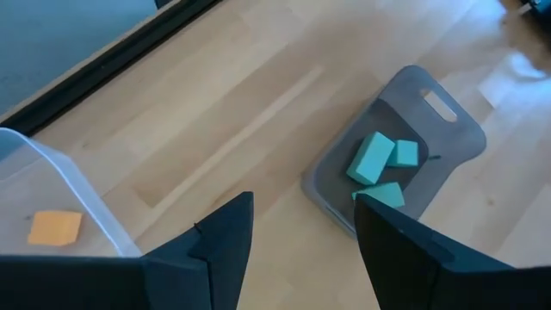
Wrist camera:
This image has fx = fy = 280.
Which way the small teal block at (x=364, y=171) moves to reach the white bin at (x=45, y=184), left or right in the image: left.
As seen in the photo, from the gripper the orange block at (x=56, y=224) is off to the left.
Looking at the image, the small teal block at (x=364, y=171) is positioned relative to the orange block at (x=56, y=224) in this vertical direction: up.
